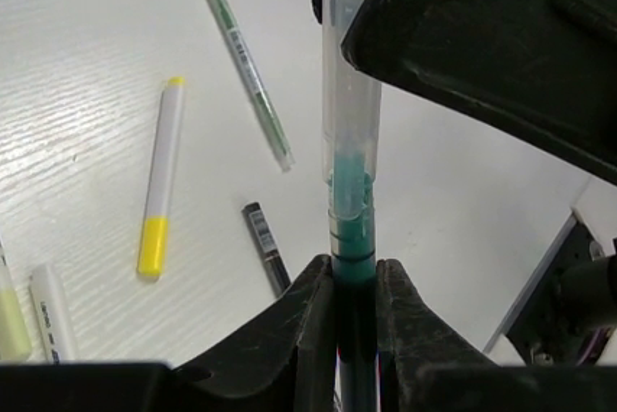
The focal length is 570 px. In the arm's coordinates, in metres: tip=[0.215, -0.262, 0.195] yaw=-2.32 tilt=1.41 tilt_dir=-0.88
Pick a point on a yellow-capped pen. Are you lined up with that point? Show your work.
Yellow-capped pen: pixel (155, 227)
Going straight down, the gripper lands at: (133, 374)
Offset right in the image ≈ -0.005 m (as if seen from straight overhead; perspective puts the point's pixel right of the landing spot)
Offset up in the image ≈ 0.076 m
Image right, in the arm's axes = (cos(yaw), sin(yaw)) = (cos(-2.32), sin(-2.32)) = (-0.681, -0.732)
Image up, in the arm's axes = (-sin(yaw), cos(yaw)) = (0.732, -0.681)
Move = offset right × image right + offset up × image up = -0.005 × (-0.681, -0.732) + 0.076 × (0.732, -0.681) = (0.059, -0.048) m
Target = tip + move = (0.215, -0.262) + (0.059, -0.048) = (0.274, -0.310) m
Distance to move = √(0.059² + (-0.048)²) = 0.076 m
Lined up (within 0.02 m)? 0.076 ≥ 0.02, so no
